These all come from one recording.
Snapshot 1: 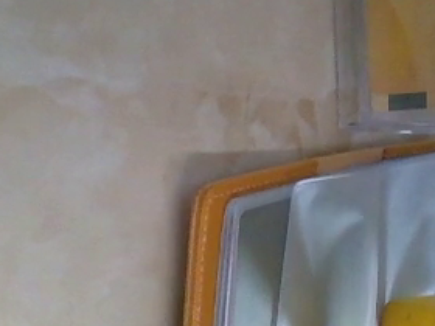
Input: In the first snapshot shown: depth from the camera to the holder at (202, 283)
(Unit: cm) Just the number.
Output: 17.0
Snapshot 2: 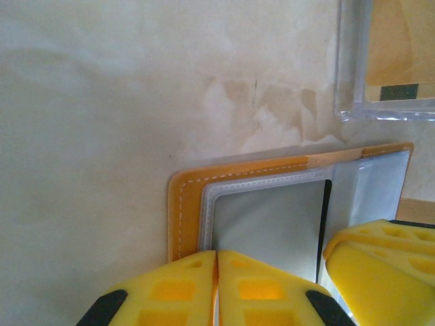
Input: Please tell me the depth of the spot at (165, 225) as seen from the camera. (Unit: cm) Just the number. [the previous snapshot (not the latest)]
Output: 16.8
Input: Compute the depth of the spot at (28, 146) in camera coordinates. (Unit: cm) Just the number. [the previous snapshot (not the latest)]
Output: 13.6
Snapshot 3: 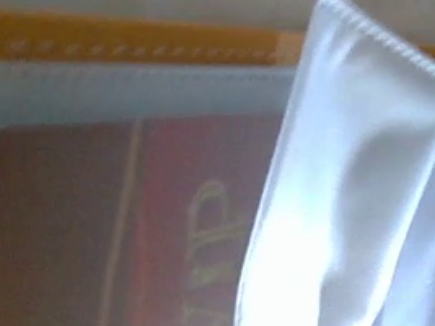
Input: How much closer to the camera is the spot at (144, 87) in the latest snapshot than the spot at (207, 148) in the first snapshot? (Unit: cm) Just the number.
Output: 9.5
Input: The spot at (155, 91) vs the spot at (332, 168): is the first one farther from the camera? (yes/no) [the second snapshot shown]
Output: no
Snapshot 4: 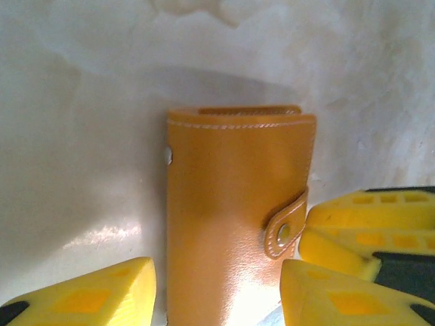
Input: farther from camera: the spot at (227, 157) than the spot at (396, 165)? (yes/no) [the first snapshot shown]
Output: no
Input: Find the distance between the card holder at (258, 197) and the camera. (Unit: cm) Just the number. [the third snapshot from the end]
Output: 9.9
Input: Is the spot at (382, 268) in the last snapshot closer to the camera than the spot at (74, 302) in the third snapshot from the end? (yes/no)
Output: no
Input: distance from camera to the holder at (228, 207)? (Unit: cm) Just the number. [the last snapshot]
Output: 11.0
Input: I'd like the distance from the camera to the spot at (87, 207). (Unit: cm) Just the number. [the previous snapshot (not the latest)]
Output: 7.7
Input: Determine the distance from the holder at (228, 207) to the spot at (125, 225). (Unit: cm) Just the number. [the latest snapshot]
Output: 4.1
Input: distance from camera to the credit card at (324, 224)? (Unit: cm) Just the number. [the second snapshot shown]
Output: 12.8
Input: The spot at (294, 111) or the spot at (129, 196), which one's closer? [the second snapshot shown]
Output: spot at (129, 196)
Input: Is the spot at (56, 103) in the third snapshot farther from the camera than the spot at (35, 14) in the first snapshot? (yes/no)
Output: no
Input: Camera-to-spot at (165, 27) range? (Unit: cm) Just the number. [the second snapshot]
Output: 6.7
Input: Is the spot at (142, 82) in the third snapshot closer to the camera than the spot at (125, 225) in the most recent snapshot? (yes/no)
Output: yes
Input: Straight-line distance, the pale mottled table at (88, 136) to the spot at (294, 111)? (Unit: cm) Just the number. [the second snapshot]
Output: 7.4
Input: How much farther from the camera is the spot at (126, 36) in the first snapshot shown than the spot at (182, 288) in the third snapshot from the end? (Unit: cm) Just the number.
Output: 7.7
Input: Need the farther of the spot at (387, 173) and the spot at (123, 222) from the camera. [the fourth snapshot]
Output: spot at (387, 173)
